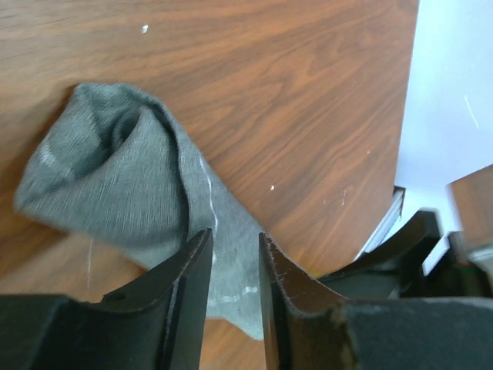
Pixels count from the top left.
On which side, left or right, of the fingers is the cloth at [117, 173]?
[A] right
[B] left
-> [B]
